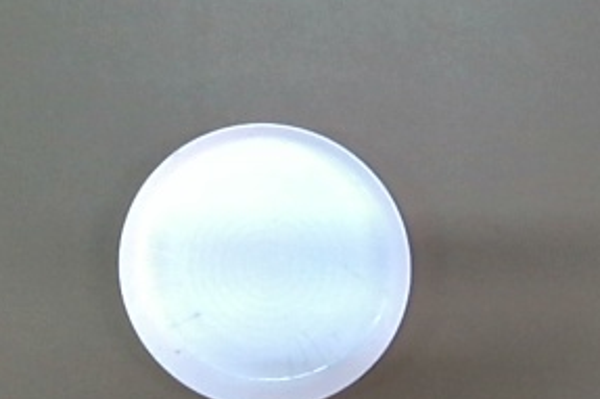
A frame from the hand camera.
object width the white plate (centimetres): 18.4
the white plate depth (from camera) (centimetres): 52.5
